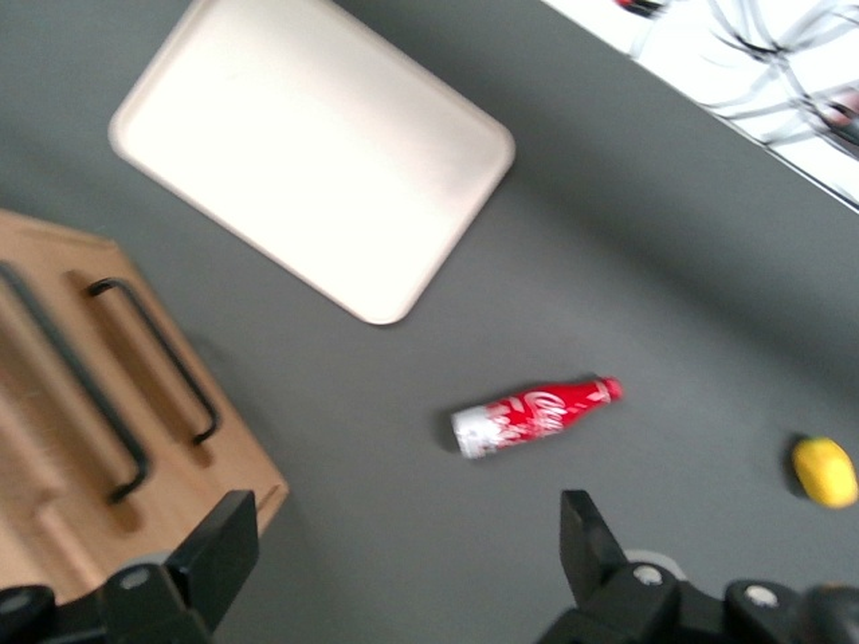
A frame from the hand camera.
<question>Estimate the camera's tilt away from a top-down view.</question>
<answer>4°</answer>
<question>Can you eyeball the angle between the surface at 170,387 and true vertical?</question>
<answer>8°</answer>
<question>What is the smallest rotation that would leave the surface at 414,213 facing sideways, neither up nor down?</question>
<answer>90°</answer>
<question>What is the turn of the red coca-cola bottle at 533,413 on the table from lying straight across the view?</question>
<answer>17°</answer>
